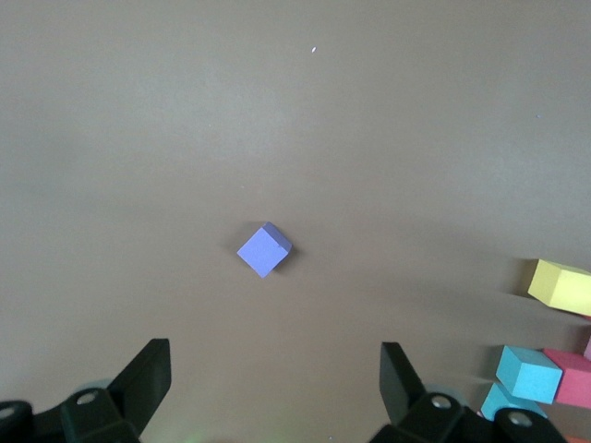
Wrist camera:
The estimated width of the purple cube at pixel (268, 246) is 2.9 inches.
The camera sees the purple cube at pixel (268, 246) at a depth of 22.0 inches.
